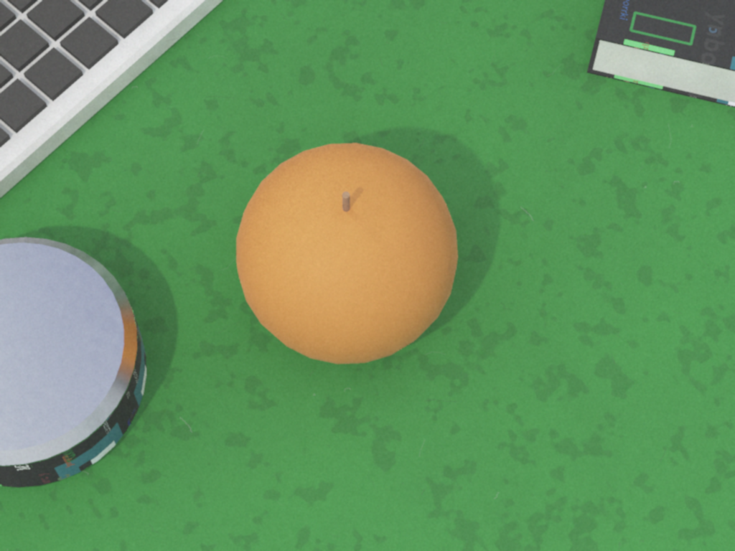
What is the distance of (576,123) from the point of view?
0.630 meters

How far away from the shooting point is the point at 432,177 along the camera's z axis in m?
0.620

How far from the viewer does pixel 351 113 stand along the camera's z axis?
2.070ft

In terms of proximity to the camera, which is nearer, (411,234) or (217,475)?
(411,234)

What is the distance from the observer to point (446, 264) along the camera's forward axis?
1.801ft

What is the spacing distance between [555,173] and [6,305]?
214 millimetres

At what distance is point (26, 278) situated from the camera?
56.4cm

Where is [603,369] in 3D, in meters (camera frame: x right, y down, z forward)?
(0.087, 0.035, 0.588)

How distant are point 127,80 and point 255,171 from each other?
6.3 centimetres

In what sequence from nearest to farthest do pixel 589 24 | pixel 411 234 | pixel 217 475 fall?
pixel 411 234
pixel 217 475
pixel 589 24

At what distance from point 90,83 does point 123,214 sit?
0.175 feet

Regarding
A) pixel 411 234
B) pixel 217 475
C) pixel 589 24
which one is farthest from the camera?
pixel 589 24

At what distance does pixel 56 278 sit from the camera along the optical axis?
0.564m

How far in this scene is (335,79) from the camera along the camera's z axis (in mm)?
637

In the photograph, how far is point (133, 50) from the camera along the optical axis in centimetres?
62.6

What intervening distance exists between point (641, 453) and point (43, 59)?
272 millimetres

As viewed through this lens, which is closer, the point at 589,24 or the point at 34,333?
the point at 34,333

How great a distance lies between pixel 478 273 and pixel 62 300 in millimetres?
155

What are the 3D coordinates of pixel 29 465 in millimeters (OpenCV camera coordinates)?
(-114, 64, 543)

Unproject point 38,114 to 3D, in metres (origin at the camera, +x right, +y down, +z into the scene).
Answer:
(-0.126, -0.062, 0.614)

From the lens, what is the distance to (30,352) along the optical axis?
0.553m

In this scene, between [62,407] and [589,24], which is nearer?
[62,407]
